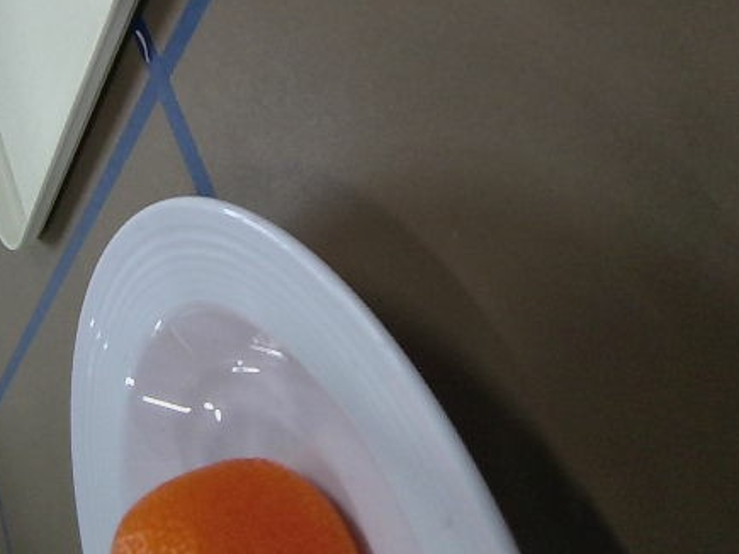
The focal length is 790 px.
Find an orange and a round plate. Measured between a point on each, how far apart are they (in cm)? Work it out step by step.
Orange: at (236, 520), depth ~ 18.1 cm
Round plate: at (226, 347), depth ~ 22.0 cm
Difference across the image ~ 3.2 cm
Depth difference = 22.0 - 18.1 = 3.9 cm
Straight-line distance = sqrt(difference across the image**2 + depth difference**2) = sqrt(3.2**2 + 3.9**2) = 5.0 cm
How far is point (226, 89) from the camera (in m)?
0.247
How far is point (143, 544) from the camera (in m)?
0.186
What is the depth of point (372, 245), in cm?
19.7
